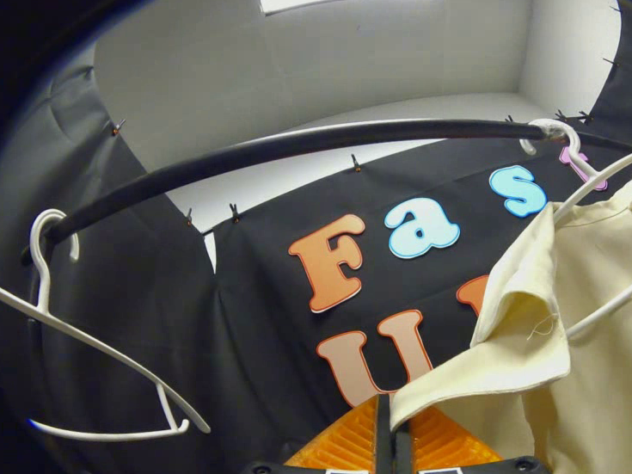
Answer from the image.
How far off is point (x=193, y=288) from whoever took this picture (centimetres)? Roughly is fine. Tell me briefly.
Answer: 83 centimetres or so.
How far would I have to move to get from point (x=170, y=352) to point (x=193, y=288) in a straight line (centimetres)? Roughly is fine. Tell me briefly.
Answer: Estimated: 29 centimetres.
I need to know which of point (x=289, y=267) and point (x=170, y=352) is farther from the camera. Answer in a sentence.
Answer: The more distant is point (x=289, y=267).
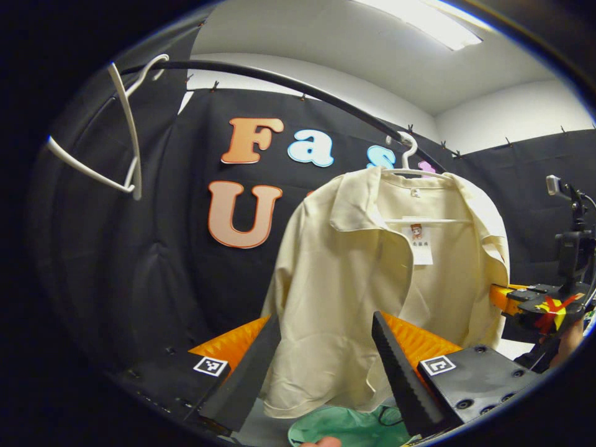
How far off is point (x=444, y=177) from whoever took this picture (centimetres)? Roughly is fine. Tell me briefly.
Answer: 27 centimetres or so.
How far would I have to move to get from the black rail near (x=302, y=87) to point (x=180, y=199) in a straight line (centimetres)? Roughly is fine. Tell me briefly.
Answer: Estimated: 79 centimetres.
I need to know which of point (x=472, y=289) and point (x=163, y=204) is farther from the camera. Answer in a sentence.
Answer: The more distant is point (x=163, y=204).
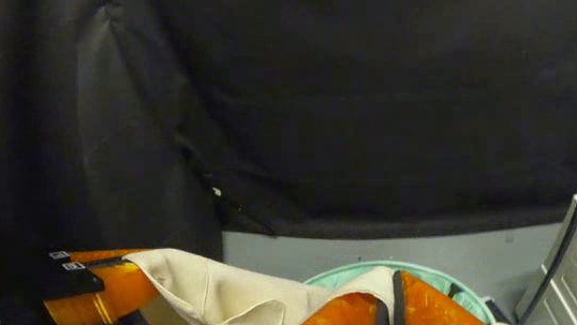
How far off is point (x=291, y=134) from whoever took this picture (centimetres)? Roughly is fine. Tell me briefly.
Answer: 98 centimetres or so.
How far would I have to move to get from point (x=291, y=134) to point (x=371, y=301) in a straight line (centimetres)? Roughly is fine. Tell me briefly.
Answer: Estimated: 87 centimetres.
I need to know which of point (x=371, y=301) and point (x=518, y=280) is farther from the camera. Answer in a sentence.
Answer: The more distant is point (x=518, y=280).
